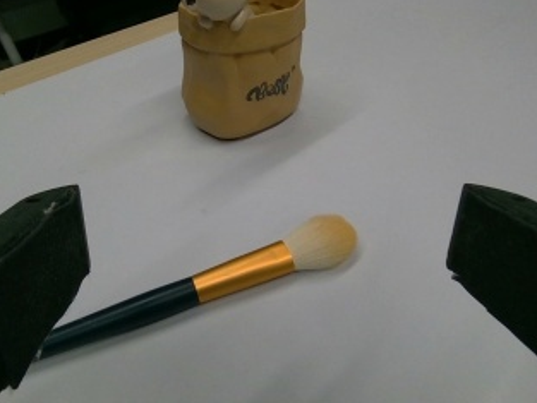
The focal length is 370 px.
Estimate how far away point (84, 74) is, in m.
0.325
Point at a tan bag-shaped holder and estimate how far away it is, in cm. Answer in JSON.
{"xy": [246, 72], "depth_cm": 21.8}
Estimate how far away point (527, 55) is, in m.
0.311
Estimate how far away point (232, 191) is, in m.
0.212
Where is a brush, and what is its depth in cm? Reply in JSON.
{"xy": [222, 282], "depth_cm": 16.4}
